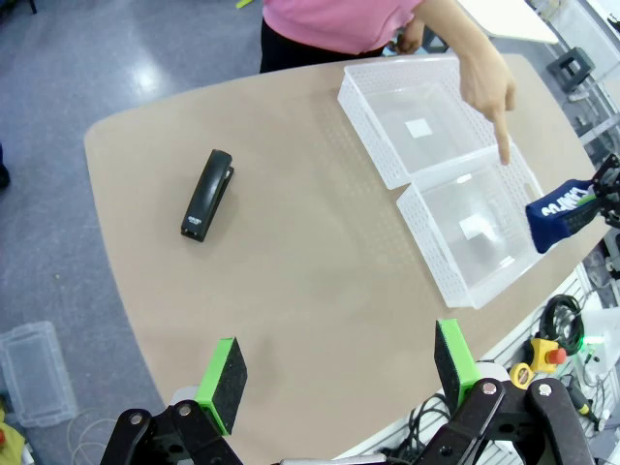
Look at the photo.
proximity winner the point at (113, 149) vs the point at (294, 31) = point at (113, 149)
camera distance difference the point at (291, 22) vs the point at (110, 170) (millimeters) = 192
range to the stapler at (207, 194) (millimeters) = 431
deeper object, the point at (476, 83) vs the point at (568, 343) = point at (568, 343)
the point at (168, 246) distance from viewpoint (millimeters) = 448
